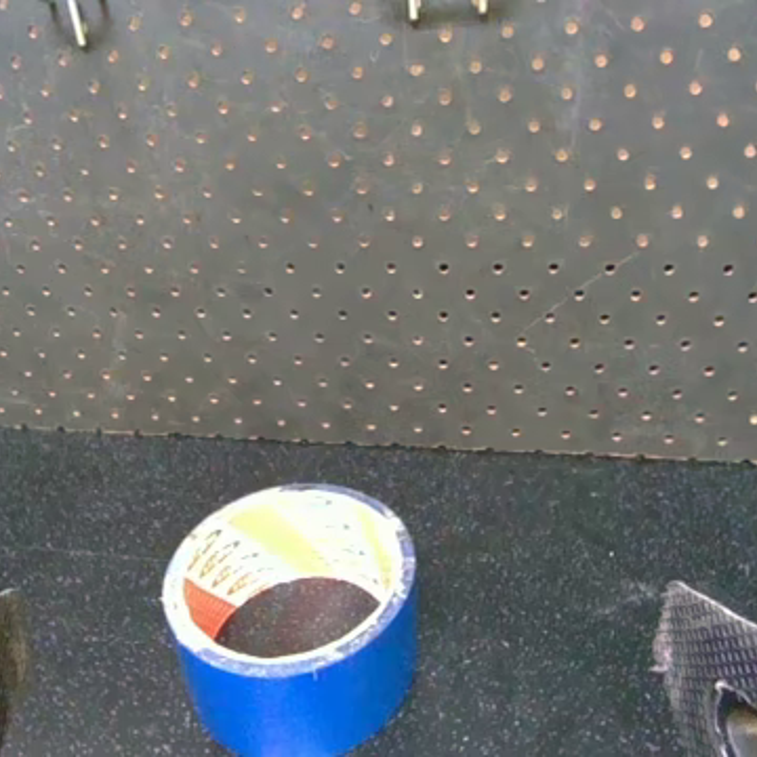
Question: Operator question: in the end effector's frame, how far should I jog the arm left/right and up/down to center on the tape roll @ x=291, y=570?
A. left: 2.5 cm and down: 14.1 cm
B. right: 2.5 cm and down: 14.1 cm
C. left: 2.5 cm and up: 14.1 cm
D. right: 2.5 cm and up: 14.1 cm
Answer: A. left: 2.5 cm and down: 14.1 cm

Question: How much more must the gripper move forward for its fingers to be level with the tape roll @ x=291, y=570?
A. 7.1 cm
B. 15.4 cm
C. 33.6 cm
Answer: B. 15.4 cm

